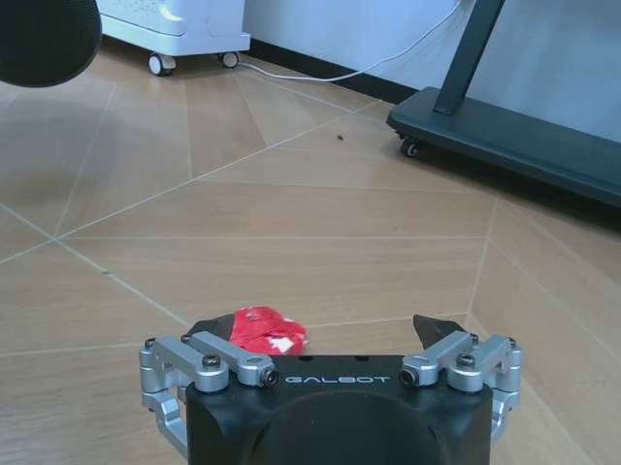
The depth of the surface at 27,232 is 39 cm.
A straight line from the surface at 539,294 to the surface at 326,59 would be 101 cm long.
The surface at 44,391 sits 26 cm from the camera.
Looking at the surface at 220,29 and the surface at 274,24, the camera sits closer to the surface at 220,29.
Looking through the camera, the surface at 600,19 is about 88 cm away.
